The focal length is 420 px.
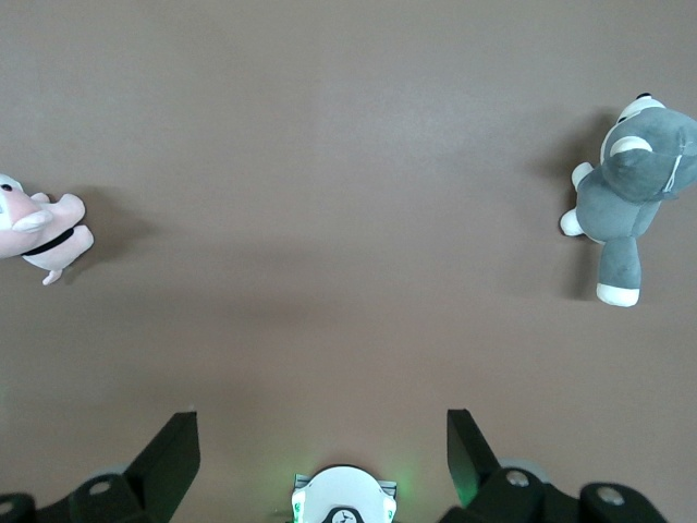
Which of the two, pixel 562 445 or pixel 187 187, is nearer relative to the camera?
pixel 187 187

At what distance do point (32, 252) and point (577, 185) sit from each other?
0.804 meters

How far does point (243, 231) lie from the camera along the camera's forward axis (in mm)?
669

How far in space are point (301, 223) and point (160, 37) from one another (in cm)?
34.0

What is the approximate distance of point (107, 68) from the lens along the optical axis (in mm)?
622

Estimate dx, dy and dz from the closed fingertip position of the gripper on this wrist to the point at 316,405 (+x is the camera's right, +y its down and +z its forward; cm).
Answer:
(-4.9, 18.7, 56.5)

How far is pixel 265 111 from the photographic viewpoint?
63.2cm

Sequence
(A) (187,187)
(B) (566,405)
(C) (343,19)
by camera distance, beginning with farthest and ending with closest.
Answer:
(B) (566,405) > (A) (187,187) > (C) (343,19)

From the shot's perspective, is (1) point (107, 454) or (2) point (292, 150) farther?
(1) point (107, 454)

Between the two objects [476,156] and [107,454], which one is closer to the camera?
[476,156]

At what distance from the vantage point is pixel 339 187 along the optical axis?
2.144 feet

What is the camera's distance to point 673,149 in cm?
49.0

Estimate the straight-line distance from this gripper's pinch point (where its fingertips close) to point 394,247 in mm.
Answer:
521

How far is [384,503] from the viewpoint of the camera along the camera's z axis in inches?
29.02

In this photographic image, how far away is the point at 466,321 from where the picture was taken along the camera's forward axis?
0.695 metres

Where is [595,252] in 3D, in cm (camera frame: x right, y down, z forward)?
(38.9, -1.8, 66.8)

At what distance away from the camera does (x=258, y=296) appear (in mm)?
691

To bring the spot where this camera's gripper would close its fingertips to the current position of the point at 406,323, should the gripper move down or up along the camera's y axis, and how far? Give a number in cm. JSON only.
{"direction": "down", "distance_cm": 3.9}

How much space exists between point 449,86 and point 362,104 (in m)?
0.131

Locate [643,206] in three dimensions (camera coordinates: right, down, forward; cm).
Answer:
(38.9, -7.6, 55.6)

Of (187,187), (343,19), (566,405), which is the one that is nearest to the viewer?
(343,19)

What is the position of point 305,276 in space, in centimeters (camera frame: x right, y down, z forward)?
(-7.4, 2.1, 68.3)

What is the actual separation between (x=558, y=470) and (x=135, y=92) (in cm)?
94.4

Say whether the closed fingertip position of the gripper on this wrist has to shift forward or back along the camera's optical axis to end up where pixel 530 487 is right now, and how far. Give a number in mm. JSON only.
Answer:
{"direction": "back", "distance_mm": 64}

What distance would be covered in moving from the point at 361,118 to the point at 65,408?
2.324 ft

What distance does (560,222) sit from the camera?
2.158 ft

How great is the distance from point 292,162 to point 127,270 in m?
0.323
